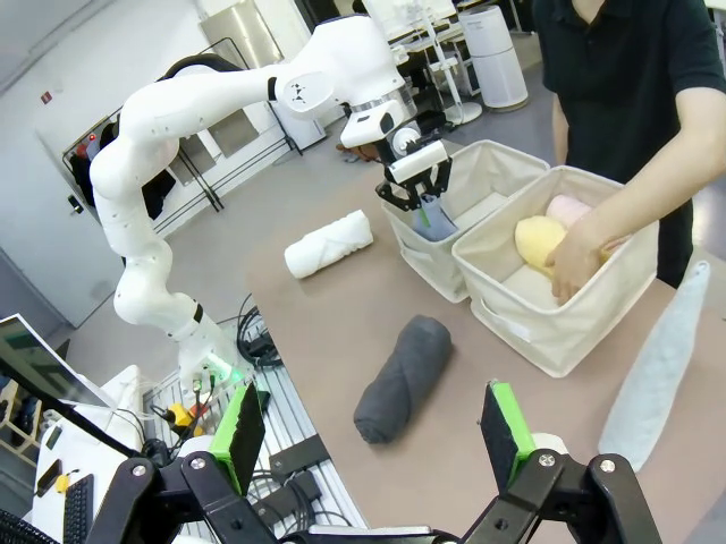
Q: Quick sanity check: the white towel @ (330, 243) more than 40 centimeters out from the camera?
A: Yes.
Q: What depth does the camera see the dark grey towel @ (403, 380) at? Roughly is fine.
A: 58 centimeters.
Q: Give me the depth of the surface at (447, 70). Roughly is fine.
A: 292 centimeters.
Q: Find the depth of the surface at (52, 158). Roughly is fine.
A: 305 centimeters.
